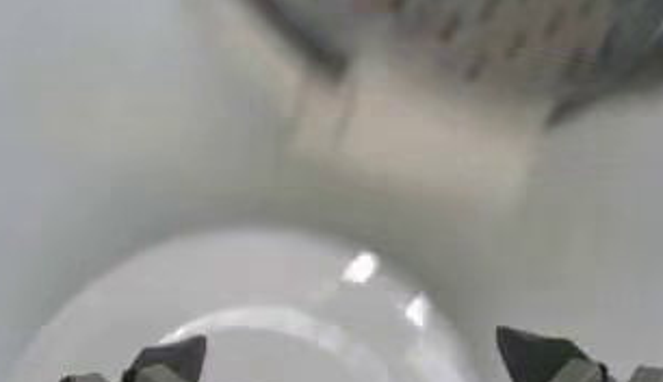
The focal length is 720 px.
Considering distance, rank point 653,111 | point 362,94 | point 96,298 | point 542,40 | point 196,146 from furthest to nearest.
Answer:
point 653,111 → point 196,146 → point 96,298 → point 542,40 → point 362,94

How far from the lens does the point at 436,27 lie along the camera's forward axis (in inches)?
13.32

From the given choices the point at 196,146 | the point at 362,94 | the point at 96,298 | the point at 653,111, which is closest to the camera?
the point at 362,94

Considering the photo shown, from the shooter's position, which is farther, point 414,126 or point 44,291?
point 44,291

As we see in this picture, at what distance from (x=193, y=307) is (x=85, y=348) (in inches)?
2.58

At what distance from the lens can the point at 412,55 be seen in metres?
0.27

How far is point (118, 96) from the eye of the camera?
1.430 ft

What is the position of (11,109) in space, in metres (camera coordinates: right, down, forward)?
(-0.190, -0.048, 0.420)

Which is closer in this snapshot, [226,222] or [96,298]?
[96,298]

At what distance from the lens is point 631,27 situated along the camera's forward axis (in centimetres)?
35.6

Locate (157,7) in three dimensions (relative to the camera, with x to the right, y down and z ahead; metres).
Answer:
(-0.110, -0.115, 0.445)

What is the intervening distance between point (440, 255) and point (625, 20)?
0.19 meters

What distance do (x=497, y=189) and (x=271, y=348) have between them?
189 mm

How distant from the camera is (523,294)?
49.9cm

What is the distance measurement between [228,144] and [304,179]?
0.05 metres

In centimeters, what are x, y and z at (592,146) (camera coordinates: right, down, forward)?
(18.9, -3.2, 51.9)

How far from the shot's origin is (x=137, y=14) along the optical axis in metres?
0.44

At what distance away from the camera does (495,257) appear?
49.5 cm

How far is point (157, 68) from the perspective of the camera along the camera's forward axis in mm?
443

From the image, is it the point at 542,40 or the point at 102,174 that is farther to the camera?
the point at 102,174

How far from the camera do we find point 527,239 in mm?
502

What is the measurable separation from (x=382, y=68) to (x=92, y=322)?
0.795ft

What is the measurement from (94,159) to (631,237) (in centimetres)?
37.8
